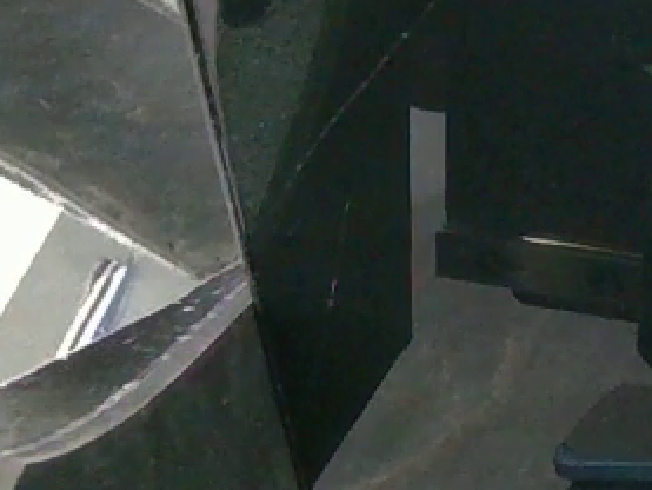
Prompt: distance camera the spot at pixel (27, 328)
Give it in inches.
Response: 17.9 inches, roughly.

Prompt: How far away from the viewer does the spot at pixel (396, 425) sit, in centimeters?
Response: Approximately 12.4 centimeters.

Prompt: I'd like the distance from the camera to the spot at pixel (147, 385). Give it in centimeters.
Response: Estimated at 9.6 centimeters.

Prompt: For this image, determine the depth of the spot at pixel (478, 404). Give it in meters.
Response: Maybe 0.119 meters.

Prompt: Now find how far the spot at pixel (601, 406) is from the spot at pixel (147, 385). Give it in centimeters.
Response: I'd say 4.9 centimeters.

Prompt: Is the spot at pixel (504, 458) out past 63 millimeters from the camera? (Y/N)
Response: Y

